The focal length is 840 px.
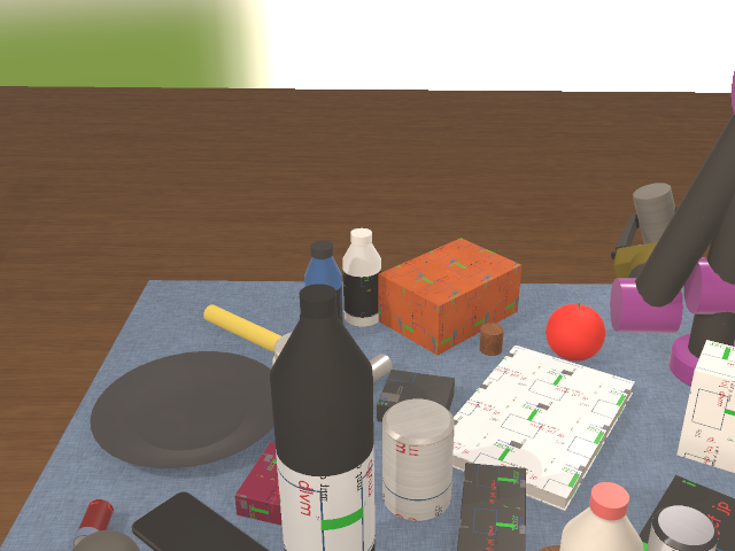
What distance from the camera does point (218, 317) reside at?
3.984 feet

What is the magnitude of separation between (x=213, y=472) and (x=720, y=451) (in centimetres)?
57.3

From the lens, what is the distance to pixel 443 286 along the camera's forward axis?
3.818ft

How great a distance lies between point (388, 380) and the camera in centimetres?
106.3

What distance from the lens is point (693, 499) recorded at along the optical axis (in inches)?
34.91

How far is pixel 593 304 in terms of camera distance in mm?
1271

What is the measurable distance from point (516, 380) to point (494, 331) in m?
0.096

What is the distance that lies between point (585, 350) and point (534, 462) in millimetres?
223

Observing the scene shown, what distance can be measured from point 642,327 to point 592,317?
0.217 feet

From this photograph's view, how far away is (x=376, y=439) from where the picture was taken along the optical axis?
100.6cm

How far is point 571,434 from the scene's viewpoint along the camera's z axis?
38.49 inches

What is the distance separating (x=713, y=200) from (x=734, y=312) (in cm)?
16.2

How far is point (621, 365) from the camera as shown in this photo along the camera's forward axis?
3.704 feet

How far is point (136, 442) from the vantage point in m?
0.997

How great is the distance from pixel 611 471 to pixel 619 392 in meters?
0.132

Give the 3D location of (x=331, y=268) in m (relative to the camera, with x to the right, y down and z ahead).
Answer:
(-0.048, -0.010, 1.131)

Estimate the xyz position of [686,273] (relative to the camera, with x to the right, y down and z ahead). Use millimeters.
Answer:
(399, -2, 1042)

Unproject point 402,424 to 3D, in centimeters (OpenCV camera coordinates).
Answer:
(3.6, 15.1, 85.6)
